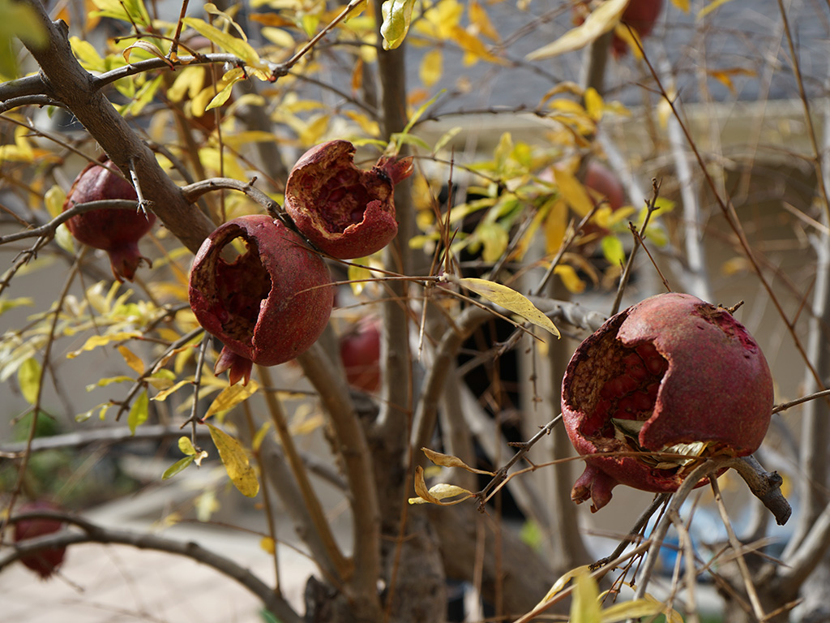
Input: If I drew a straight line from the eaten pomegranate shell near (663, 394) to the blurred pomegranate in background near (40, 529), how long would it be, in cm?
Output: Roughly 65.8 centimetres in a straight line.
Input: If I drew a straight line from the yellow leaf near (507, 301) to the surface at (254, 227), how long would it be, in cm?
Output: Roughly 11.4 centimetres in a straight line.
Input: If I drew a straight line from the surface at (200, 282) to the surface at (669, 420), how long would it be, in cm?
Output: Roughly 21.2 centimetres in a straight line.
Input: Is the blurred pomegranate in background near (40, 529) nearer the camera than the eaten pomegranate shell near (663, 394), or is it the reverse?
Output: The eaten pomegranate shell, I think.
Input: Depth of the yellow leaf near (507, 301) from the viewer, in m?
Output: Around 0.451 metres.
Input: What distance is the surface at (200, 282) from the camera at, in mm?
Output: 493 millimetres.
